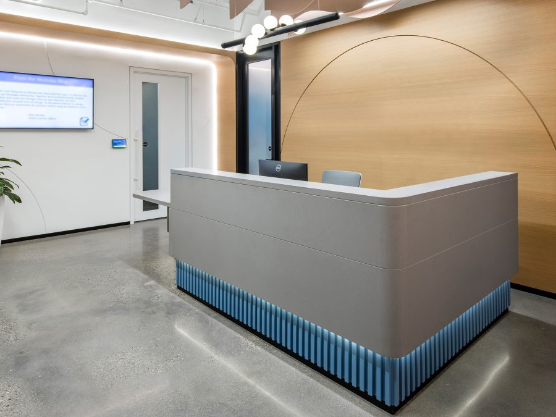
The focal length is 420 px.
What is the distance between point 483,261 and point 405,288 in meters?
1.00

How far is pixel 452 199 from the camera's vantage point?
2.28m

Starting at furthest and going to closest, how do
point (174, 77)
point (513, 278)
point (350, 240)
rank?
point (174, 77) > point (513, 278) > point (350, 240)

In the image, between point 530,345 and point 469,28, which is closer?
point 530,345

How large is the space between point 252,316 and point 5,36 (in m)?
4.91

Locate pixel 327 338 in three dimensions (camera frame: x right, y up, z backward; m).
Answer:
(0.28, -0.74, -2.39)

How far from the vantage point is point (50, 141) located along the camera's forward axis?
19.0 ft

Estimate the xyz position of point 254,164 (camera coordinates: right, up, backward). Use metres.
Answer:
(-0.40, 0.75, -7.08)

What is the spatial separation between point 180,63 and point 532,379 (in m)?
6.48

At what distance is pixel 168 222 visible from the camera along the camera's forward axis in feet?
12.8

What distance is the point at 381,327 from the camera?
1.96 metres

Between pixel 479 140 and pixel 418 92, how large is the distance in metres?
0.87

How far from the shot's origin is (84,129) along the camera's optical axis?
19.8ft

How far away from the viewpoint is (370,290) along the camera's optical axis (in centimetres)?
199

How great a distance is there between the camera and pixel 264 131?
6841 millimetres

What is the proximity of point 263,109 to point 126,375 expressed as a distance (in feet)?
16.7

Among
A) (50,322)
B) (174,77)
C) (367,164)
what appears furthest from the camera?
(174,77)

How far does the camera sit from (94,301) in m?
3.61

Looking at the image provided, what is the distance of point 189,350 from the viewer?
275 cm

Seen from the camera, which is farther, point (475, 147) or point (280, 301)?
point (475, 147)

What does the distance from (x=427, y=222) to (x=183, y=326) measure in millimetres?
1951

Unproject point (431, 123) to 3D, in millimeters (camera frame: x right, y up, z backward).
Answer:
(1606, 891, -4341)

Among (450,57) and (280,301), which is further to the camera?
(450,57)
